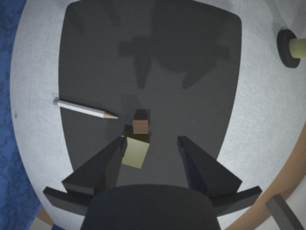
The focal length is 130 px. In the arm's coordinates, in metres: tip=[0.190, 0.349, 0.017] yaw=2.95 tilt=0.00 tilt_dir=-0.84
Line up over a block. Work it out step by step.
Block: at (140, 124)
Going straight down, the gripper lands at: (152, 113)
Gap right in the image: about -0.018 m
Gap up in the image: about -0.009 m
Image right, in the arm's axes = (cos(yaw), sin(yaw)) = (cos(2.95), sin(2.95)) = (-0.982, 0.190)
Image up, in the arm's axes = (-sin(yaw), cos(yaw)) = (-0.190, -0.982)
Move = gap right * image right + gap up * image up = -0.018 * (-0.982, 0.190) + (-0.009) * (-0.190, -0.982) = (0.019, 0.005) m
Goal = tip + move = (0.190, 0.349) + (0.019, 0.005) = (0.209, 0.354) m
Distance to move = sqrt(0.019^2 + 0.005^2) = 0.01965 m
Lined up before moving (within 0.02 m)? 0.01965 < 0.02, so yes
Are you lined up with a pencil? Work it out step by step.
Pencil: at (82, 109)
Going straight down, the gripper lands at: (152, 113)
Gap right in the image: about -0.114 m
Gap up in the image: about 0.012 m
Image right, in the arm's axes = (cos(yaw), sin(yaw)) = (cos(2.95), sin(2.95)) = (-0.982, 0.190)
Image up, in the arm's axes = (-sin(yaw), cos(yaw)) = (-0.190, -0.982)
Move = gap right * image right + gap up * image up = -0.114 * (-0.982, 0.190) + 0.012 * (-0.190, -0.982) = (0.110, -0.033) m
Goal = tip + move = (0.190, 0.349) + (0.110, -0.033) = (0.300, 0.316) m
Distance to move = sqrt(0.110^2 + (-0.033)^2) = 0.115 m
Lined up (within 0.02 m)? 0.115 >= 0.02, so no
